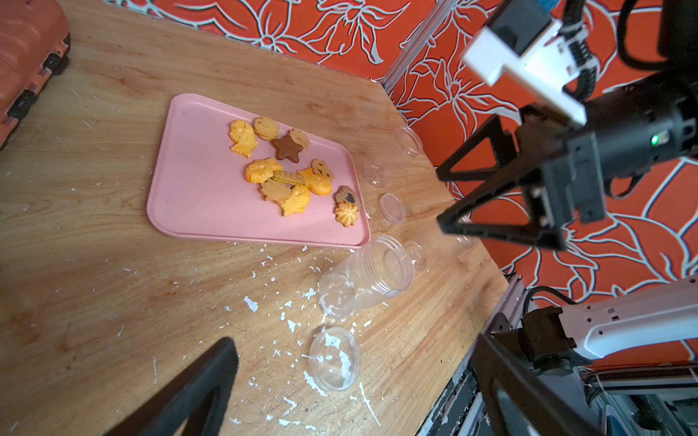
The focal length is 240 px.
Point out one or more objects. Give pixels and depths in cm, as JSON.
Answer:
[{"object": "wooden table", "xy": [113, 264], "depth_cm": 23.2}]

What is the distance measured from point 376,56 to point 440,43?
0.20 meters

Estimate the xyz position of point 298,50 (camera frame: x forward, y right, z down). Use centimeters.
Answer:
(63.5, -14.3, -39.2)

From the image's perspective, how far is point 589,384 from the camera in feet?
2.09

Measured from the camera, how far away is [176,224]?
276 millimetres

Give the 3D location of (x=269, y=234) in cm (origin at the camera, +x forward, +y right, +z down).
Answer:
(33.5, -11.5, 3.0)

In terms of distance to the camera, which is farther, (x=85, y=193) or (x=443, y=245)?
(x=443, y=245)

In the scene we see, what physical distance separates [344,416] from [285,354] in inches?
3.80

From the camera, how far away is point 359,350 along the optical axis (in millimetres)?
329

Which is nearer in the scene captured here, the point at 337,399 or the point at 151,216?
the point at 151,216

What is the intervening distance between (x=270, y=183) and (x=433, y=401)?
0.38 metres

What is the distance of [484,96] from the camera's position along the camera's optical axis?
2.336 feet

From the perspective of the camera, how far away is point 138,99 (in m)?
0.33

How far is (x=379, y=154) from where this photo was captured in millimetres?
609

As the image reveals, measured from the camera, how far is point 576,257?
2.070 feet

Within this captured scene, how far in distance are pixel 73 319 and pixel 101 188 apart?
4.88 inches

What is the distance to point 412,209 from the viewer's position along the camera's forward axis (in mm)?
575

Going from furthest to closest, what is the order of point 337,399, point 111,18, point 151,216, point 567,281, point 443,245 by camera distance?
point 567,281, point 443,245, point 111,18, point 337,399, point 151,216
